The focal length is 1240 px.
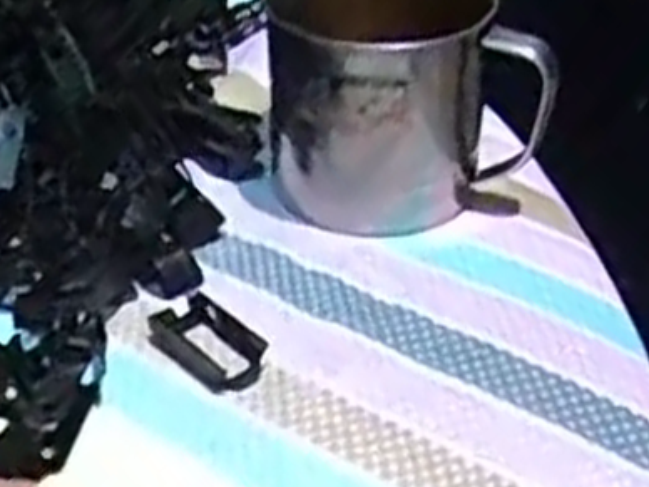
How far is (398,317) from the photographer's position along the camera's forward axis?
468 millimetres

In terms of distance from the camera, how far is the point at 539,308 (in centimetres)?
47.1

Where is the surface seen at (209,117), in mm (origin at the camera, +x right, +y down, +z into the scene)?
(-50, -55, 547)

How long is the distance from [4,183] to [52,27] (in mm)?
104

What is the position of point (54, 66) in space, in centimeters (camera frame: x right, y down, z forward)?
(-11.7, -7.7, 54.3)

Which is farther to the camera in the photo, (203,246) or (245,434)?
(203,246)

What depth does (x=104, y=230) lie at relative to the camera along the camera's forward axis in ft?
1.603

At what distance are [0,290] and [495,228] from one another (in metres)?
0.201

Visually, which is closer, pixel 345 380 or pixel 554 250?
pixel 345 380

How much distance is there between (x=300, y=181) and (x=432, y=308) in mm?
94

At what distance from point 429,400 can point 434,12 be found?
7.49 inches

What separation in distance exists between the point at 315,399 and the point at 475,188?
5.85 inches

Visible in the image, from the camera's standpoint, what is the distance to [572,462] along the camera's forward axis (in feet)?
1.315

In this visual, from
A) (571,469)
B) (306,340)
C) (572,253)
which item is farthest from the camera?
(572,253)

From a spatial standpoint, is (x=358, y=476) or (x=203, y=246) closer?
(x=358, y=476)

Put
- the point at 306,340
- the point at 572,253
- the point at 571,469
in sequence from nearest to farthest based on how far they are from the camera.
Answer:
the point at 571,469 → the point at 306,340 → the point at 572,253

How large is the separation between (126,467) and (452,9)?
0.243 meters

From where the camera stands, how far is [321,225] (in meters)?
0.523

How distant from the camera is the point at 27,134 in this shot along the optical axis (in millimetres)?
505

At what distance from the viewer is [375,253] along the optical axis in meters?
0.502

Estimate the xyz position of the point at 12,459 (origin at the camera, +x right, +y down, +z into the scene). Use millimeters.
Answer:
(-101, 70, 405)

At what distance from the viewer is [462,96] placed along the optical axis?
511 millimetres

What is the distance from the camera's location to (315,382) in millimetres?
434
